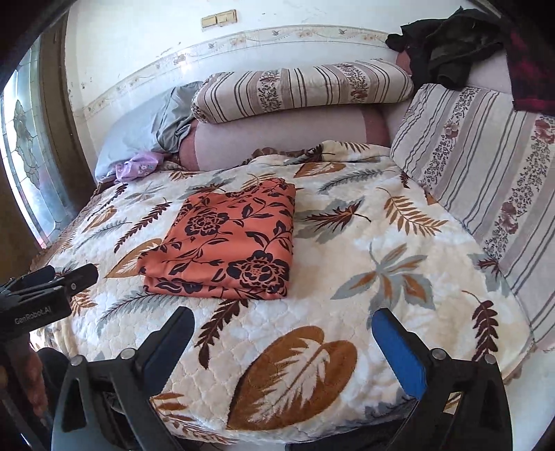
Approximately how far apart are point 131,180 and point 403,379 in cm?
95.4

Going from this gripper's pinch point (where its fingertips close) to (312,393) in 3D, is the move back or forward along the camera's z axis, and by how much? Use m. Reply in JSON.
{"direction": "forward", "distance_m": 0.054}

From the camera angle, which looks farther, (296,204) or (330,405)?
(296,204)

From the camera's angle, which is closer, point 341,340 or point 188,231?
point 341,340

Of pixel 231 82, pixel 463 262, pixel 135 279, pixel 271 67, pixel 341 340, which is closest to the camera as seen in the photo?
pixel 341 340

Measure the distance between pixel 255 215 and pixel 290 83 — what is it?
0.45m

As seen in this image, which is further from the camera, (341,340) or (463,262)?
(463,262)

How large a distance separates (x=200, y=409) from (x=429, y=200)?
59.0 centimetres

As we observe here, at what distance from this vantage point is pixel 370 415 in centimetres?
16.1

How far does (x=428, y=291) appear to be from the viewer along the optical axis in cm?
24.0

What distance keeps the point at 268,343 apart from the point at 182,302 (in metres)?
0.14

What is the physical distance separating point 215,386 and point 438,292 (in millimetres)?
311

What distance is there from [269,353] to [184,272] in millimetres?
153

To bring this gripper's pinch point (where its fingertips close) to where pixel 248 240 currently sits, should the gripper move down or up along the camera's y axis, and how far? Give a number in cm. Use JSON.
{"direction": "up", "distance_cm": 4.2}

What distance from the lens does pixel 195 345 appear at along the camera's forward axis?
22.7 centimetres

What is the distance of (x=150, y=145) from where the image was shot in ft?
2.17

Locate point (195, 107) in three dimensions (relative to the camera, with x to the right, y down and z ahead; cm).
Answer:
(-28.0, -44.4, 54.6)

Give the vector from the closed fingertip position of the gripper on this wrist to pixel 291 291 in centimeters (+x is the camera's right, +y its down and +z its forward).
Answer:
(1.3, 2.8, 15.4)

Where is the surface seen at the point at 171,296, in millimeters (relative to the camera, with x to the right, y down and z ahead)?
(-167, 80, 288)

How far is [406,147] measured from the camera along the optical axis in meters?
0.50

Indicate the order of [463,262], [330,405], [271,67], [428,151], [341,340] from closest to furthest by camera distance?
[330,405]
[341,340]
[463,262]
[428,151]
[271,67]

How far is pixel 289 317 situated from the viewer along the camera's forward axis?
253mm

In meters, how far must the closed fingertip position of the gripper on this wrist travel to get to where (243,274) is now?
0.14

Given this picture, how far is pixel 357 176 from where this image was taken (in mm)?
528

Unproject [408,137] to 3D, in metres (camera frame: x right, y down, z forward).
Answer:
(0.376, -0.317, 0.496)

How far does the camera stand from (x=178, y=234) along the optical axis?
34.2 centimetres

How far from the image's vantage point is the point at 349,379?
0.613 ft
